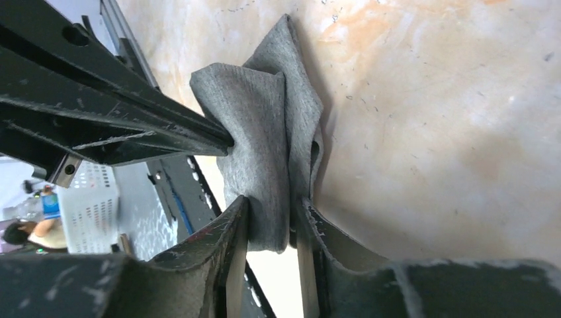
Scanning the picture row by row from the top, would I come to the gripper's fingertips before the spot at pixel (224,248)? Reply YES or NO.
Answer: YES.
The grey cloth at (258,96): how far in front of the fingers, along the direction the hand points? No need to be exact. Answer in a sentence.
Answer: Counting only the direction the gripper points, the grey cloth at (258,96) is ahead of the jaw tips by 4 cm.
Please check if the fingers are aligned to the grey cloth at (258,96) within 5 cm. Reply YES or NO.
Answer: YES.
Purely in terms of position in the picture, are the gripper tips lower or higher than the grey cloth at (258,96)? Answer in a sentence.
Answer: In the picture, the gripper tips appear lower than the grey cloth at (258,96).
